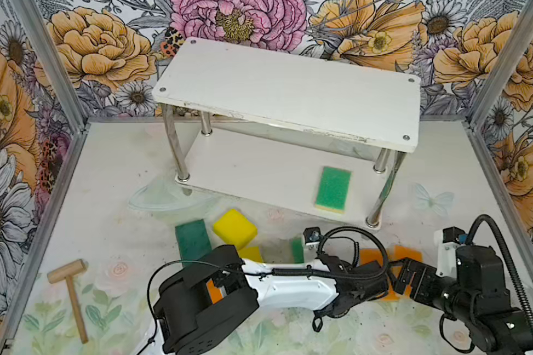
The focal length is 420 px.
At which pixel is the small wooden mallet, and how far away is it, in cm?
(57, 273), 91.4 cm
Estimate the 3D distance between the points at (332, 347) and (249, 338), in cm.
16.6
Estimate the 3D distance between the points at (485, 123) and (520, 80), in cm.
19.4
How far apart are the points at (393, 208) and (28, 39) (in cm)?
99.7
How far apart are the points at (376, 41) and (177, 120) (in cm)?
62.5
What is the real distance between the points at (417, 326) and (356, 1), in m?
0.75
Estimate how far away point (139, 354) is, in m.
0.58
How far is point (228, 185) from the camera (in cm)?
101.2
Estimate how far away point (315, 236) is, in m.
0.81
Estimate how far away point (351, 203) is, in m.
0.97
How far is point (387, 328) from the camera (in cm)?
85.6
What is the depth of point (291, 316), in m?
0.87
